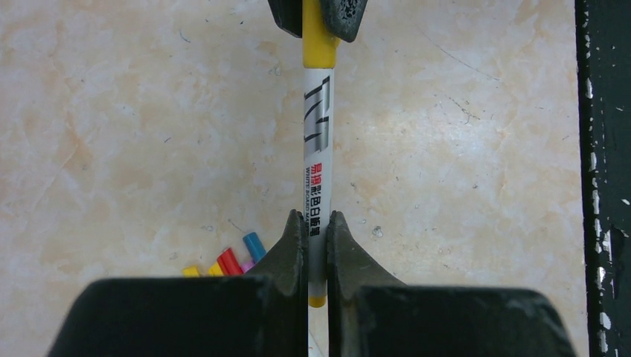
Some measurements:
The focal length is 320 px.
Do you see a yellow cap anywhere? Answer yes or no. Yes
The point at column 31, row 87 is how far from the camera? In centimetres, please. 31.4 centimeters
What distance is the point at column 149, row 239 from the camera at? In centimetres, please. 28.1 centimeters
